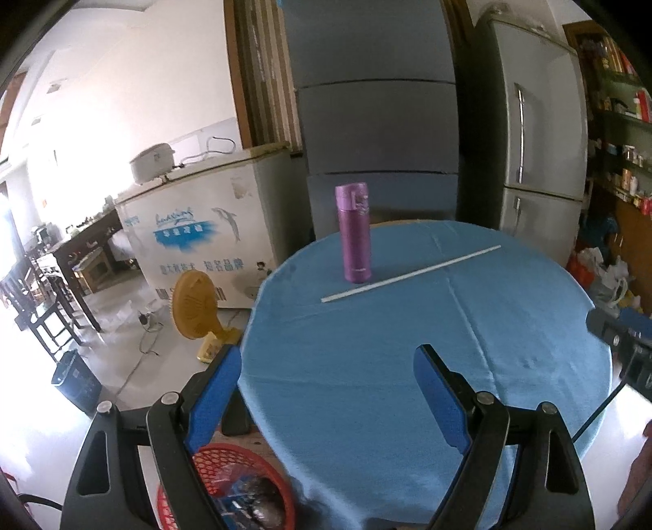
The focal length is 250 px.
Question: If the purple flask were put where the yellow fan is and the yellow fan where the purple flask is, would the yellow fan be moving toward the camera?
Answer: Yes.

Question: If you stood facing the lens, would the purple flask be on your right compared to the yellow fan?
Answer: No.

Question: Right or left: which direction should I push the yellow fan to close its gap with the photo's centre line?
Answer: Right.

